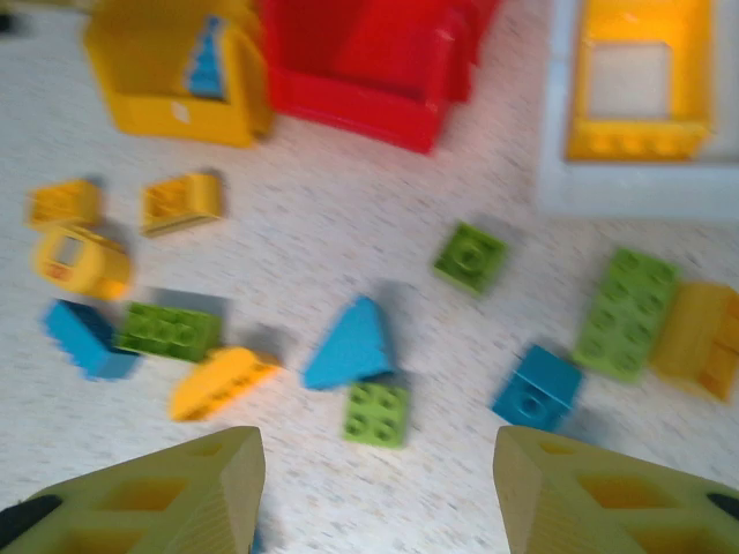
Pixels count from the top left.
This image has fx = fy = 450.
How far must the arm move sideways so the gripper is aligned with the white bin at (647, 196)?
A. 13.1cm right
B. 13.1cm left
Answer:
A
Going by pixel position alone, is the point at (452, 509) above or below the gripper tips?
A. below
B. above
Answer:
A
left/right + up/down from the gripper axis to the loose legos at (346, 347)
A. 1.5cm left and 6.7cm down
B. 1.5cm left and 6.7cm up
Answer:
A
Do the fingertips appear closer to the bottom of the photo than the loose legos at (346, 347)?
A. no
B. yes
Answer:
B
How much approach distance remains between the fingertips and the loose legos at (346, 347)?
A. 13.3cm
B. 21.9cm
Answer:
A
